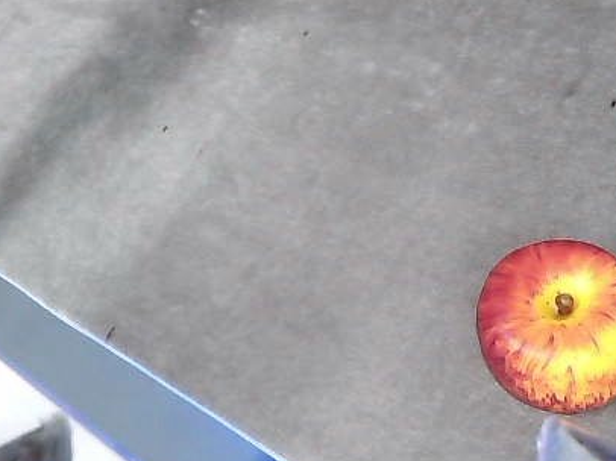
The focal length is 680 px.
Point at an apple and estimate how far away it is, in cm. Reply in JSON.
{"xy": [563, 322], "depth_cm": 27.6}
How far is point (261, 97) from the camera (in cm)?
47.7
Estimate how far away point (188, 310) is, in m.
0.431
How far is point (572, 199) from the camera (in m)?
0.360
